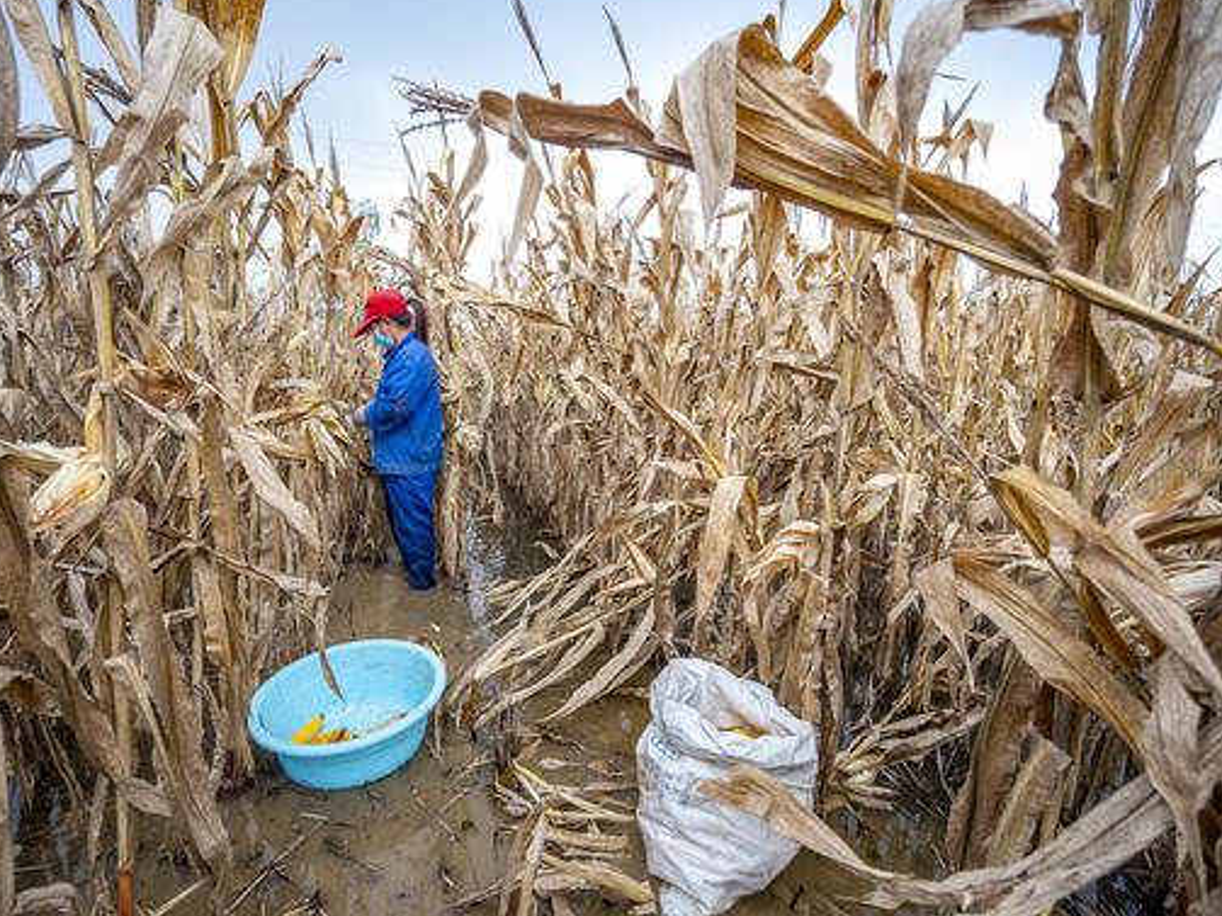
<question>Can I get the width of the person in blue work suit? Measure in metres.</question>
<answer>0.39m.</answer>
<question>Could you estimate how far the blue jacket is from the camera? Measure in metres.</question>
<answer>3.42m.</answer>
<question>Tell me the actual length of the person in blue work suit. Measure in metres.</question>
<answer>1.46m.</answer>
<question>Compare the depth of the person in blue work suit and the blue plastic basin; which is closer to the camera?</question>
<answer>The blue plastic basin.</answer>
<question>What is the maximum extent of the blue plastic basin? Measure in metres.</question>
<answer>0.70m.</answer>
